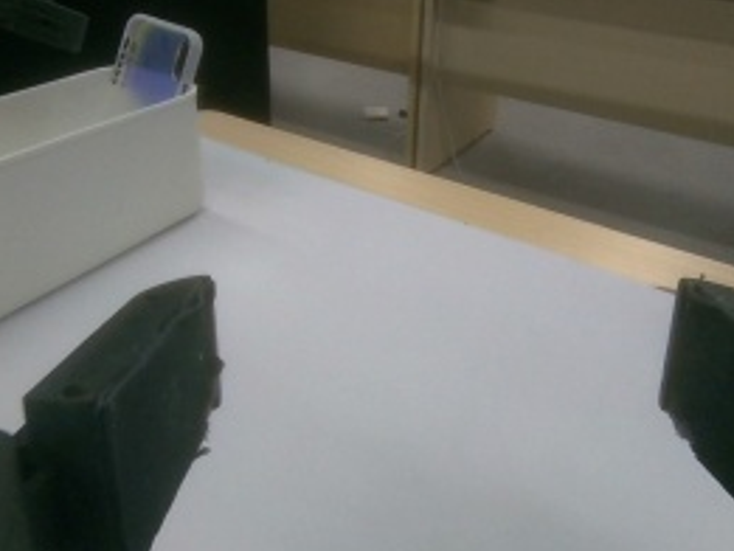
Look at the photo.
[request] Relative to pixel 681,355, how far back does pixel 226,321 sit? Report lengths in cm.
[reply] 27.2 cm
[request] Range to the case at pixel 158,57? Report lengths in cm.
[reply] 44.3 cm
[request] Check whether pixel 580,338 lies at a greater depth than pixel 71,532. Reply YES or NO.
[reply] YES
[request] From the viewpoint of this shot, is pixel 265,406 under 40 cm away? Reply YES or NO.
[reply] YES
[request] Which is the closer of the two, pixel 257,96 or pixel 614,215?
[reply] pixel 257,96
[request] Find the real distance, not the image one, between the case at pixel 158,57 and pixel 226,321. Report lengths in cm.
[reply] 21.1 cm
